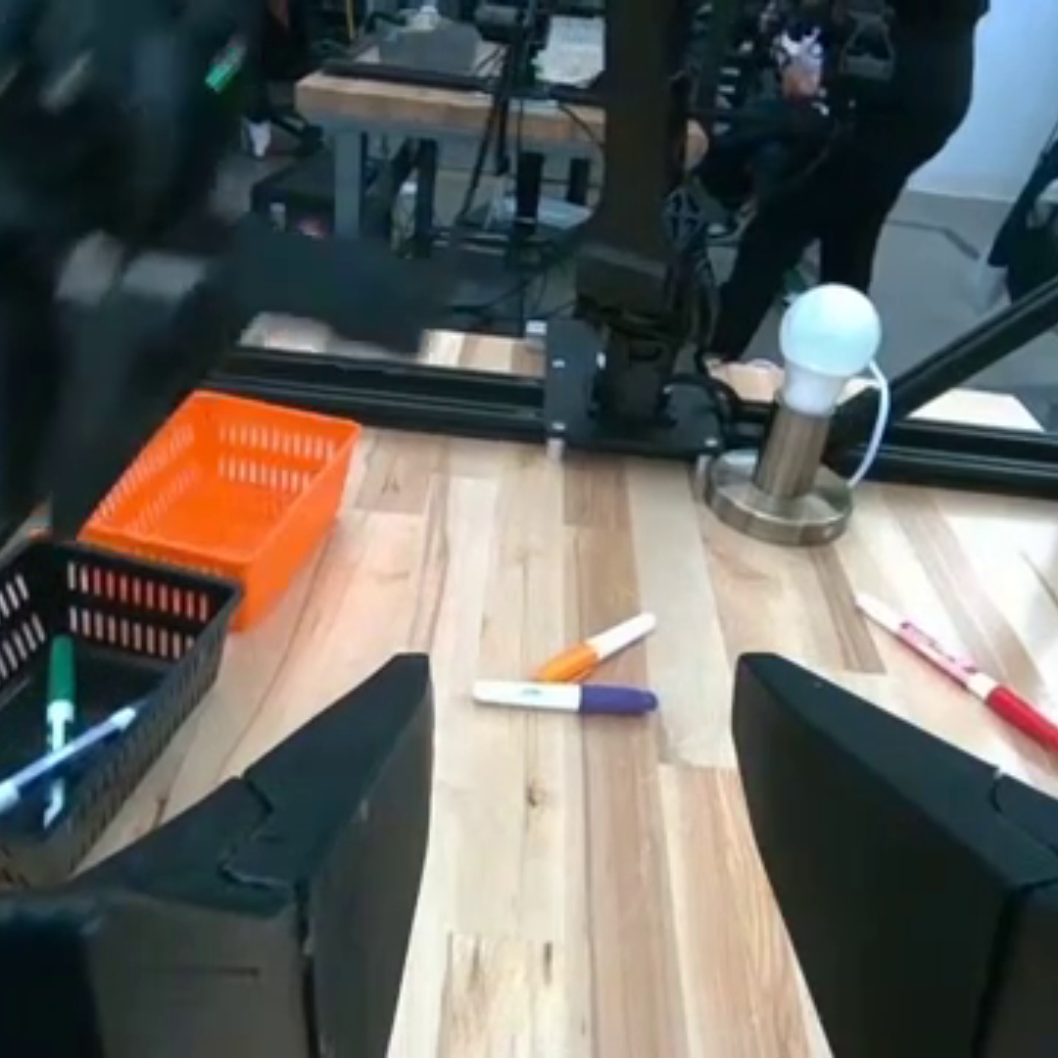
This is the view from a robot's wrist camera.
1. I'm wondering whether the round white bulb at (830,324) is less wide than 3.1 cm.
No
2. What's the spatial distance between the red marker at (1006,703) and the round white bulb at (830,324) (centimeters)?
Around 23.0 cm
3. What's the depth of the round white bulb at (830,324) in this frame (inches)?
Around 21.8 in
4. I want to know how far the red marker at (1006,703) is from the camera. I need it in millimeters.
Around 485 mm
